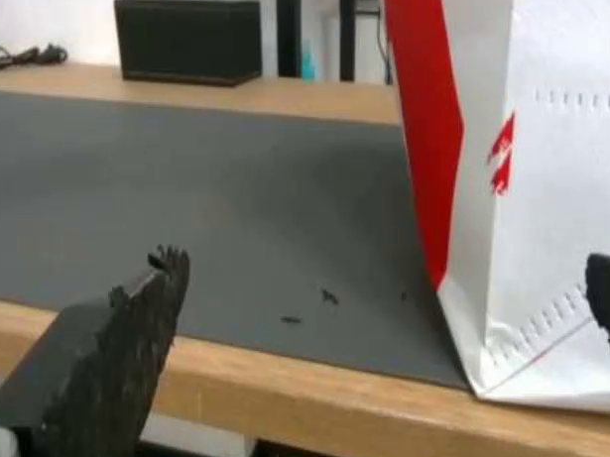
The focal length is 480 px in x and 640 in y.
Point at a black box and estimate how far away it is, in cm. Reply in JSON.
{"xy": [173, 38], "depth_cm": 75.3}
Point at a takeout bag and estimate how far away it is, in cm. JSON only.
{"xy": [609, 80], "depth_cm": 18.0}
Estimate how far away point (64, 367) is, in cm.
8.2
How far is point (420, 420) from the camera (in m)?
0.221
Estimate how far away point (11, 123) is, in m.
0.562
